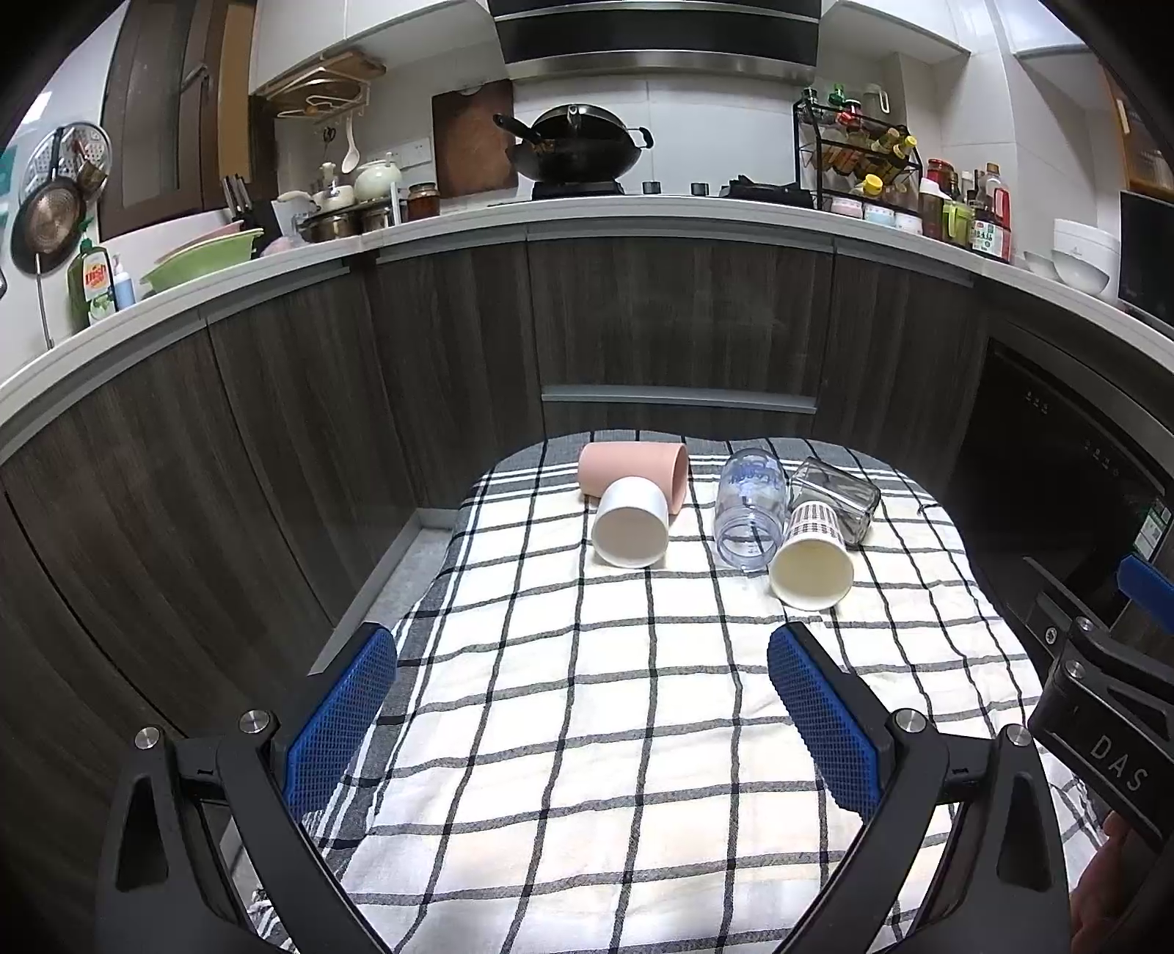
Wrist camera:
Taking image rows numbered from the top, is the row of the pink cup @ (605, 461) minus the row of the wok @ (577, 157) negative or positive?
positive

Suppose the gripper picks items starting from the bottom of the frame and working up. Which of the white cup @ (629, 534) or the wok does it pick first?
the white cup

